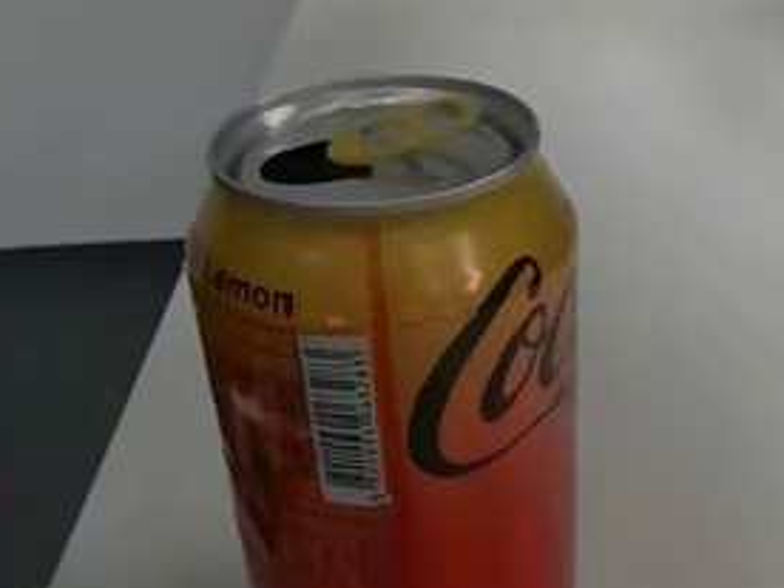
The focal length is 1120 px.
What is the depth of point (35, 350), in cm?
175.6
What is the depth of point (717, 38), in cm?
61.4
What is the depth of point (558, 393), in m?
0.19
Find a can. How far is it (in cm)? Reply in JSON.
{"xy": [404, 453], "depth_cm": 17.3}
